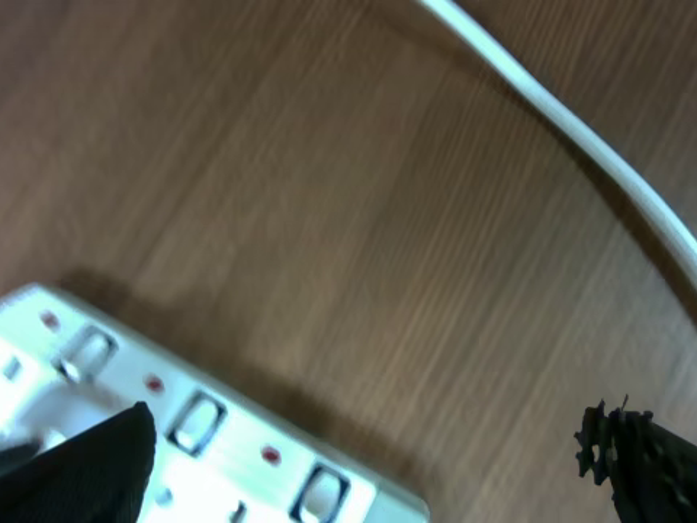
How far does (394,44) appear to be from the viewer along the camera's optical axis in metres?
0.223

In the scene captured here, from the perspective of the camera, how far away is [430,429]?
0.187 m

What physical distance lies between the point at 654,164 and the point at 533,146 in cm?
5.1

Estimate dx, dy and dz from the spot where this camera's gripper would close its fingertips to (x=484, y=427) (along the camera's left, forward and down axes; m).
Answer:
(-0.048, 0.089, 0.032)

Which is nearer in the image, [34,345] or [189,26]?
[34,345]

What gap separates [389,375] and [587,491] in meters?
0.087

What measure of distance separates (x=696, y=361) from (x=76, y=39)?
1.079 ft

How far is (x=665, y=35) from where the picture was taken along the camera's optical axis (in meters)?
0.201

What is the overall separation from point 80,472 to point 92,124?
0.701 ft

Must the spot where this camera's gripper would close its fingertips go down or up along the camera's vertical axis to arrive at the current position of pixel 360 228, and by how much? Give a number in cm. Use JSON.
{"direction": "up", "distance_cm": 4.9}

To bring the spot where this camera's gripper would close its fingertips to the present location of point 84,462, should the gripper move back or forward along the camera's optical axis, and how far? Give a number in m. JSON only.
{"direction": "back", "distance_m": 0.019}

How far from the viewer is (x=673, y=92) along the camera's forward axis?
0.196m

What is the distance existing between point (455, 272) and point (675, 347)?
9.2cm

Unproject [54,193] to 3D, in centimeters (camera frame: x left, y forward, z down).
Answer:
(14.2, 23.8, -3.3)

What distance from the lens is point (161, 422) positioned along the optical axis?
181 mm

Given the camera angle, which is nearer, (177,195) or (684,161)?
(684,161)

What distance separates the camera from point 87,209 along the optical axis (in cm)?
23.3

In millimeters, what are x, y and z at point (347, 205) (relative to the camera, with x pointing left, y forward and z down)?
(0, 211, -25)

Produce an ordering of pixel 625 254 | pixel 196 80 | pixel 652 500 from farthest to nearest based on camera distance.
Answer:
pixel 196 80 > pixel 625 254 > pixel 652 500

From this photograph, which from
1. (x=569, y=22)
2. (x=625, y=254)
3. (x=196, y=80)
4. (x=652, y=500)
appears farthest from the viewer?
(x=196, y=80)

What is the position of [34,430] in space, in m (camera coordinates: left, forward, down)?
(0.097, 0.152, 0.052)

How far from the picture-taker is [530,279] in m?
0.191

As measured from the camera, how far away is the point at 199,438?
0.585 ft

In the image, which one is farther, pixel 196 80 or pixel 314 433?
pixel 196 80

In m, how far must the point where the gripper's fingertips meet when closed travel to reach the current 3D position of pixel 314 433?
0.108

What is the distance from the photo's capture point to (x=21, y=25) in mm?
263

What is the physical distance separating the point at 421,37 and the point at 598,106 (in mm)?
88
